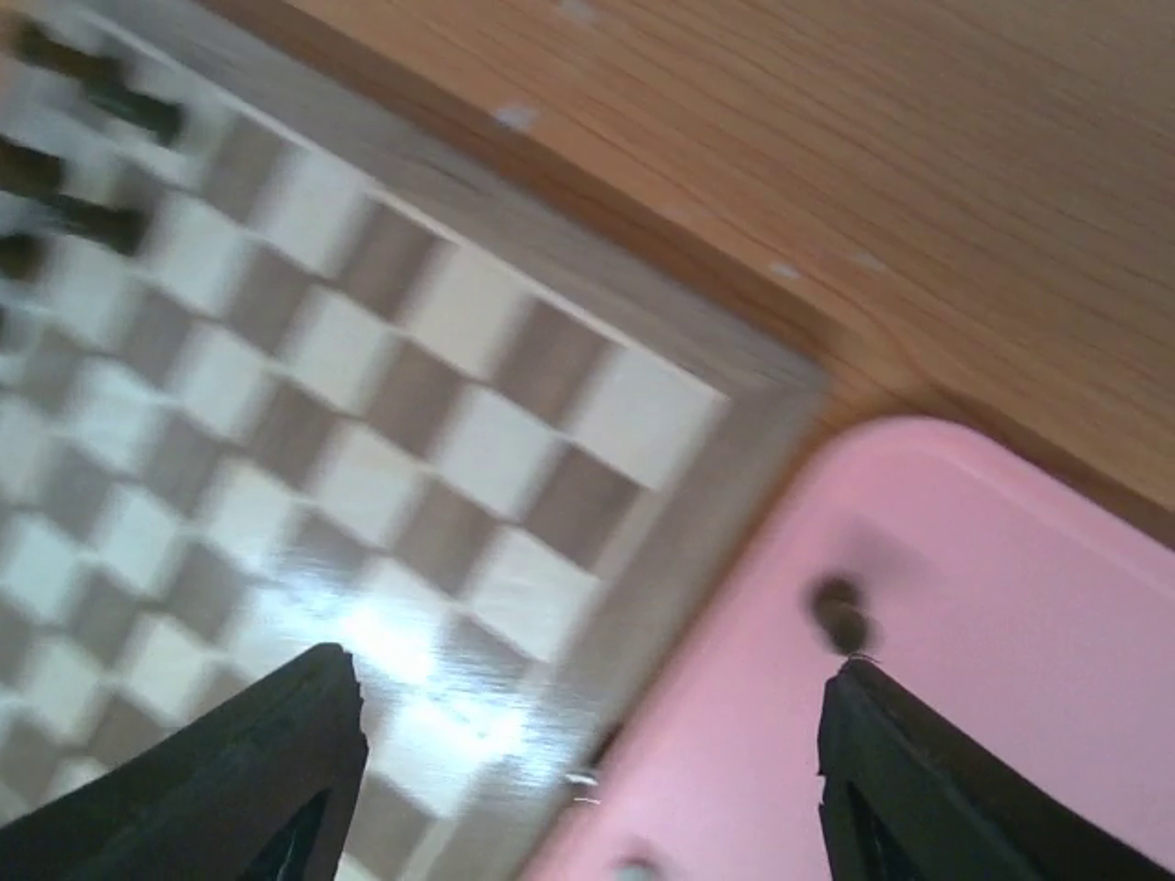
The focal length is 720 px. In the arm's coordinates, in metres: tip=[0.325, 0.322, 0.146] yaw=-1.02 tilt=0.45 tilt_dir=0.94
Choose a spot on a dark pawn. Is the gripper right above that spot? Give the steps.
Dark pawn: at (160, 118)
Going straight down, the gripper lands at: (669, 545)
Gap right in the picture ~ -0.160 m
Gap up in the picture ~ 0.130 m
Picture right, in the arm's axes = (cos(yaw), sin(yaw)) = (cos(-1.02), sin(-1.02)) = (0.523, -0.852)
Picture up, in the arm's axes = (-sin(yaw), cos(yaw)) = (0.852, 0.523)
Move = gap right * picture right + gap up * picture up = -0.160 * (0.523, -0.852) + 0.130 * (0.852, 0.523) = (0.027, 0.204) m
Goal = tip + move = (0.325, 0.322) + (0.027, 0.204) = (0.352, 0.526) m
Distance to move = sqrt(0.027**2 + 0.204**2) = 0.206 m
Lined up (within 0.02 m)? 0.206 >= 0.02, so no
